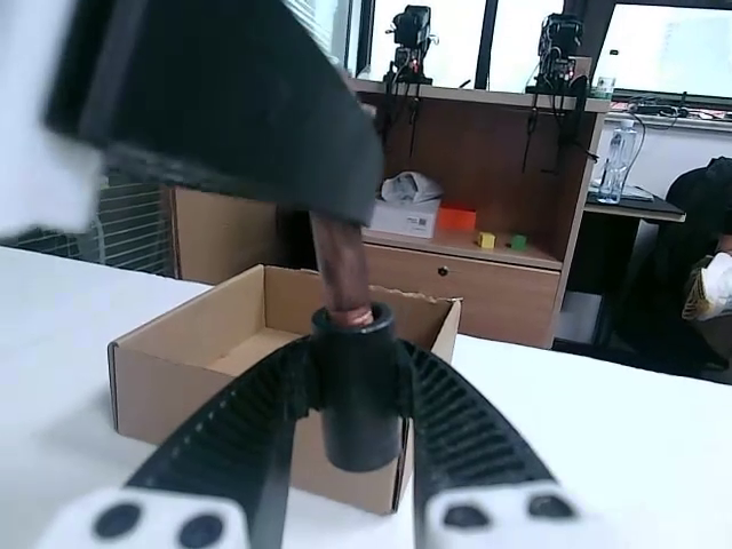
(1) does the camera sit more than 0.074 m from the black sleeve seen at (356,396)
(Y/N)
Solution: Y
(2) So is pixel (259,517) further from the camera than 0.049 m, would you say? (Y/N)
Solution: Y
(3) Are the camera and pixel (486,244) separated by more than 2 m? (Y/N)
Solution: N
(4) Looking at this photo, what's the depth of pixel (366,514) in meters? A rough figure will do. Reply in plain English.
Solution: The estimated depth of pixel (366,514) from the camera is 0.23 m.
